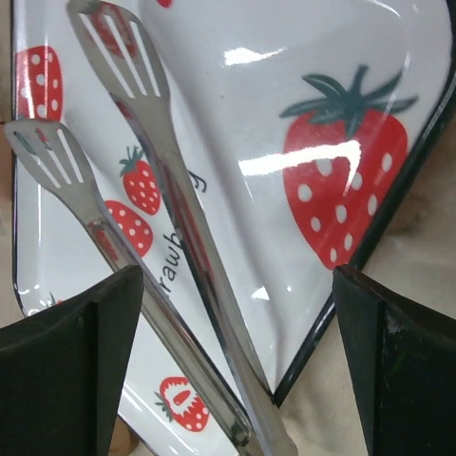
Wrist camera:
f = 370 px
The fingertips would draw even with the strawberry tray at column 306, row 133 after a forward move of 6 cm.
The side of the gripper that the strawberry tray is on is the right.
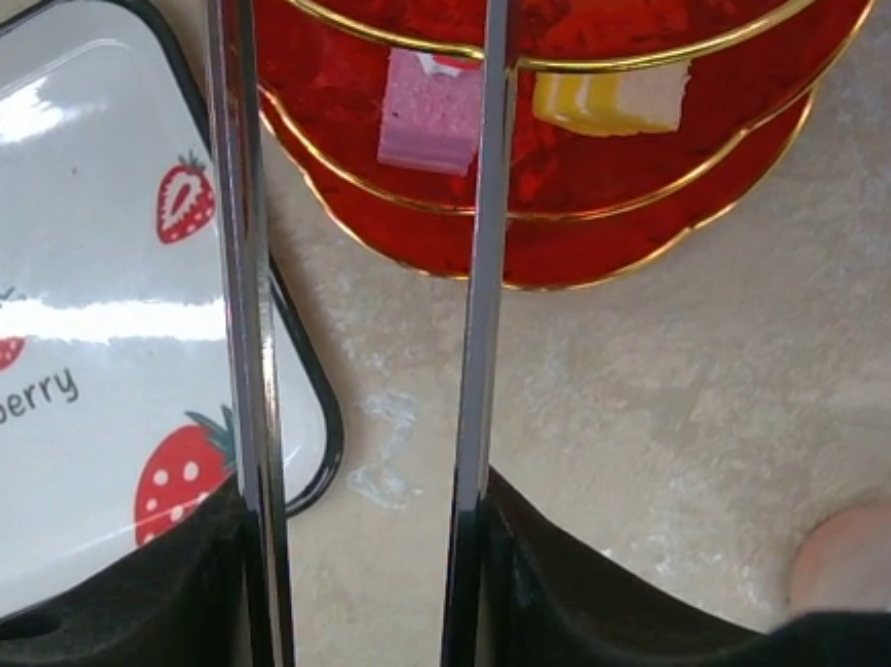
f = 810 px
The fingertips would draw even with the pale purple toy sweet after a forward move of 11 cm.
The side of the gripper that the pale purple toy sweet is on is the right.
